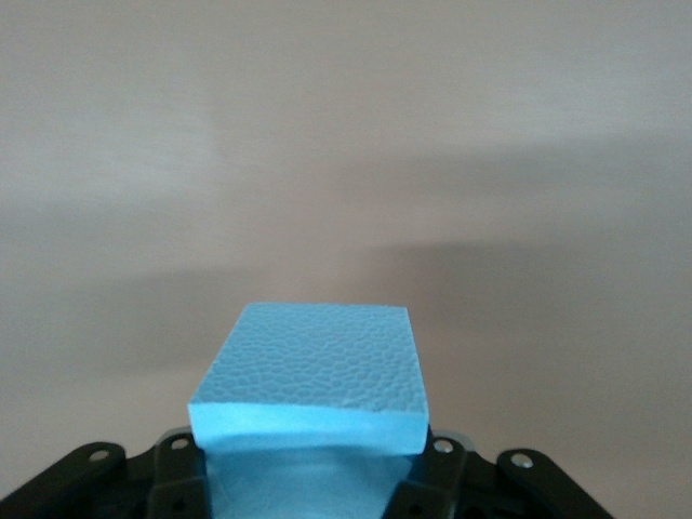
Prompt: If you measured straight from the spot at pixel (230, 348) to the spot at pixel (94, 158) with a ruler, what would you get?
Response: About 22.4 centimeters.

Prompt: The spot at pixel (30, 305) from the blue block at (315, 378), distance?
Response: Roughly 28.9 centimeters.

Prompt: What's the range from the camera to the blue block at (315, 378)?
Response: Looks like 11.3 centimeters.

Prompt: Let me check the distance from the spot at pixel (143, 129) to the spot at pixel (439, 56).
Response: Approximately 19.9 centimeters.

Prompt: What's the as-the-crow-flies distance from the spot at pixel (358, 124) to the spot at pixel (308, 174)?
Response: It's about 4.7 centimeters.

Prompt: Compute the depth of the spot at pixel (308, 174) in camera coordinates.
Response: The depth is 28.4 centimeters.

